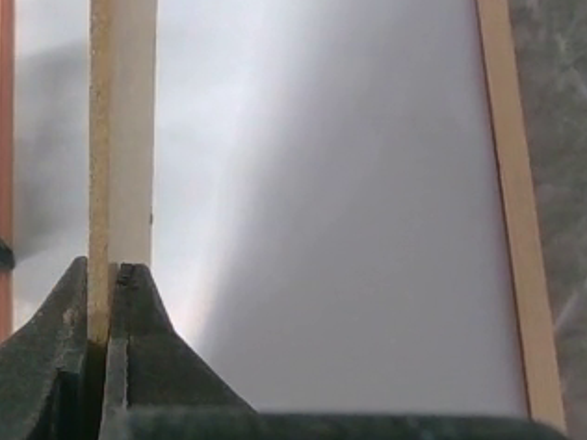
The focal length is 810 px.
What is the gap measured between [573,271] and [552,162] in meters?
0.058

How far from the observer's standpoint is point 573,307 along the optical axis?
44.4 centimetres

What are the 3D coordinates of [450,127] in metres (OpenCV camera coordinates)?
(0.084, -0.052, 0.467)

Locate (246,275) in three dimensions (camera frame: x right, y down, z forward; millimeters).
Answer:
(-30, 33, 482)

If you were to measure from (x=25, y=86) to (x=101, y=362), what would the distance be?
0.479 m

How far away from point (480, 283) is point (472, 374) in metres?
0.047

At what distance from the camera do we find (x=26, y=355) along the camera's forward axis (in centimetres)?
9.1

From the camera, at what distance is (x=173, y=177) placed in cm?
50.1

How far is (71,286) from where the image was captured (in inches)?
4.75

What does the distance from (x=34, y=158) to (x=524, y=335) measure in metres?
0.316

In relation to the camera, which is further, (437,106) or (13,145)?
(13,145)

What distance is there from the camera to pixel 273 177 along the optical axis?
0.487m

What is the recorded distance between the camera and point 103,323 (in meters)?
0.103

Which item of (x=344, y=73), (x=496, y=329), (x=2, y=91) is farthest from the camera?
(x=2, y=91)

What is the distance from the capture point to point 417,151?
1.542ft

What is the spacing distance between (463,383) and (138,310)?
14.22 inches

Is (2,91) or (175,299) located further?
(2,91)

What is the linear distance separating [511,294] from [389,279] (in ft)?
0.204

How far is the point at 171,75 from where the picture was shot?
511mm

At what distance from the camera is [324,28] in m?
0.491

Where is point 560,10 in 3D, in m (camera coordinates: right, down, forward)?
(0.141, -0.115, 0.464)

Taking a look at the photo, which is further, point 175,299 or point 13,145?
point 13,145

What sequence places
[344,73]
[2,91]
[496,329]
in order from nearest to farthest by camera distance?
[496,329]
[344,73]
[2,91]
